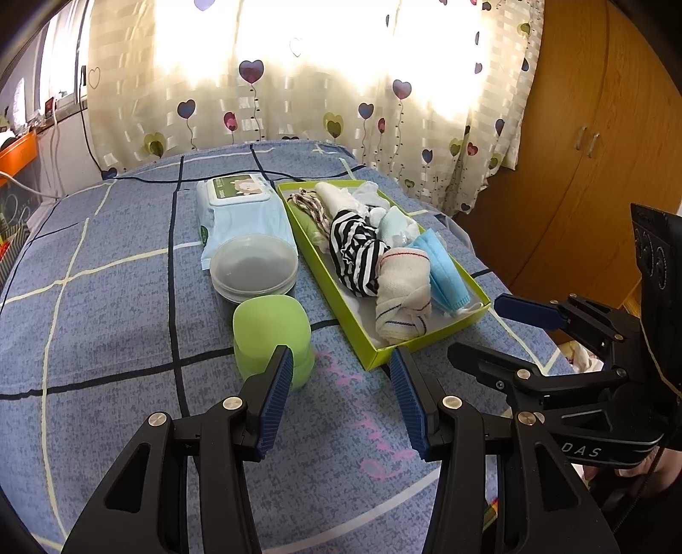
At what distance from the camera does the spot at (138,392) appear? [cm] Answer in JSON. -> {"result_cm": 15}
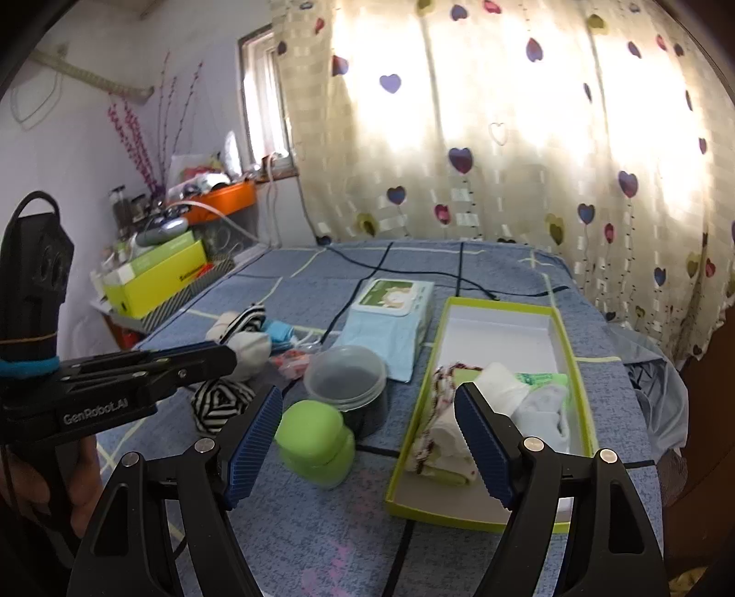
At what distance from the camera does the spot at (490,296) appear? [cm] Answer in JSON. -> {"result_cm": 42}
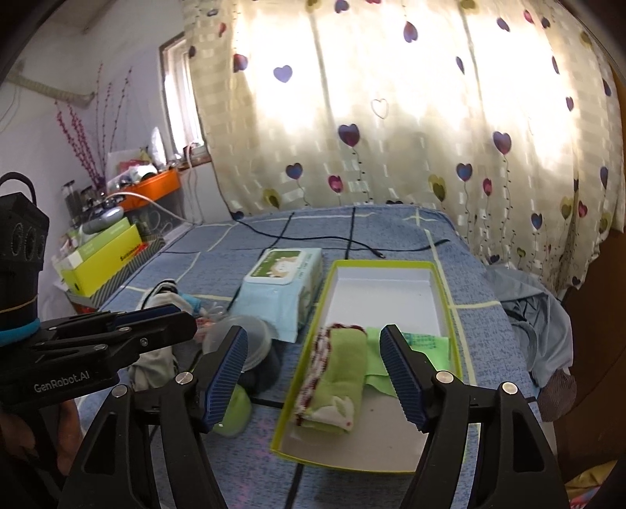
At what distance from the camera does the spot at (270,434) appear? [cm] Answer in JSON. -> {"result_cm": 18}
